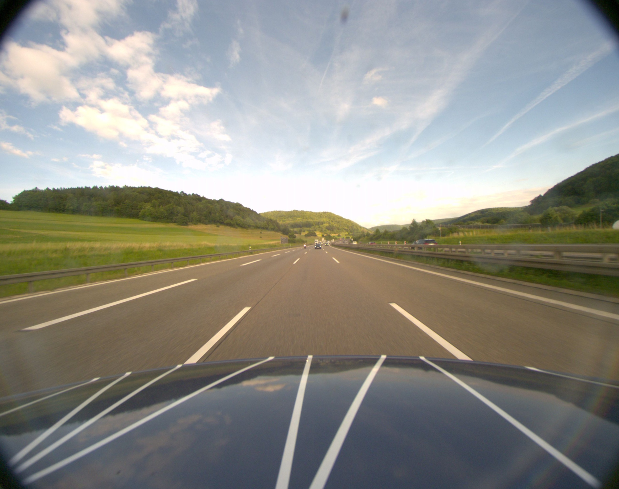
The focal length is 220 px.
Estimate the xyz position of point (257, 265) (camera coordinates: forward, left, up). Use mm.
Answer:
(17491, 4278, -1458)

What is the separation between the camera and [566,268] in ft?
20.1

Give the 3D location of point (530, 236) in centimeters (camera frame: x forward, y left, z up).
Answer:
(2904, -2933, 136)

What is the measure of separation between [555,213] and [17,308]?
90157 mm

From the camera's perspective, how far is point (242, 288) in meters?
8.32

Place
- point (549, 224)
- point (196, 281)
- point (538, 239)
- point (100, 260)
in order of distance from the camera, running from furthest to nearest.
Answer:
point (549, 224) > point (538, 239) > point (100, 260) > point (196, 281)

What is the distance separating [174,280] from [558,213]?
8616 cm

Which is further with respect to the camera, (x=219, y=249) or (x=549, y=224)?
(x=549, y=224)

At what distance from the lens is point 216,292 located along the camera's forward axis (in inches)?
304

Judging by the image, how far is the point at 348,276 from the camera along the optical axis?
10.5 metres

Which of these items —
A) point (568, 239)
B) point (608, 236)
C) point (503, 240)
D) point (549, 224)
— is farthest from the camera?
point (549, 224)

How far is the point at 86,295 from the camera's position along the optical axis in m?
7.80

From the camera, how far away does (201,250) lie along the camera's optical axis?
32256 millimetres

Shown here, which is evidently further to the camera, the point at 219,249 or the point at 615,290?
the point at 219,249

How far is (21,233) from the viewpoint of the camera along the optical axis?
77.2 meters

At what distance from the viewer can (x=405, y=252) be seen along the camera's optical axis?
17.1m

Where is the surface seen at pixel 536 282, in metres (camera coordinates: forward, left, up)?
(6.81, -7.09, -1.12)

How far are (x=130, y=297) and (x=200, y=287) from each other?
7.13ft

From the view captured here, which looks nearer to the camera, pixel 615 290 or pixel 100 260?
pixel 615 290

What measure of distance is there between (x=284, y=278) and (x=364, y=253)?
19.7 m

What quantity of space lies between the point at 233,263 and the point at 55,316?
44.7ft

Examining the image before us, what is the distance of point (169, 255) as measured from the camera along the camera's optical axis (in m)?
24.7

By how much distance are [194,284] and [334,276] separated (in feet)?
20.7
